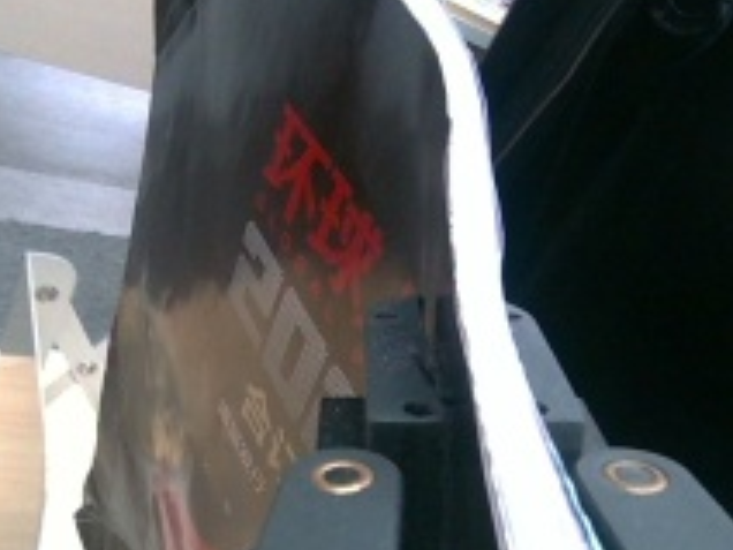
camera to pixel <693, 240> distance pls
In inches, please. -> 57.0
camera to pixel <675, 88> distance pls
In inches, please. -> 59.9
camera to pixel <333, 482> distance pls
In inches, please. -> 2.8
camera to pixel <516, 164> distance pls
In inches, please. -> 64.1
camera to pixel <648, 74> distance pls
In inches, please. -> 61.2
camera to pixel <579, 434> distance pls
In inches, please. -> 3.1
